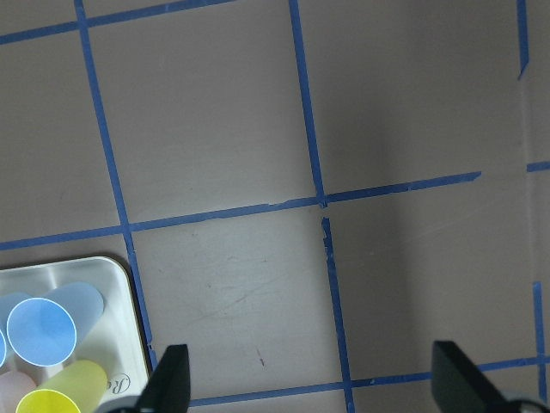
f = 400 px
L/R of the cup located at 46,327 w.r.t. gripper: Left
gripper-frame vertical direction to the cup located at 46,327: Down
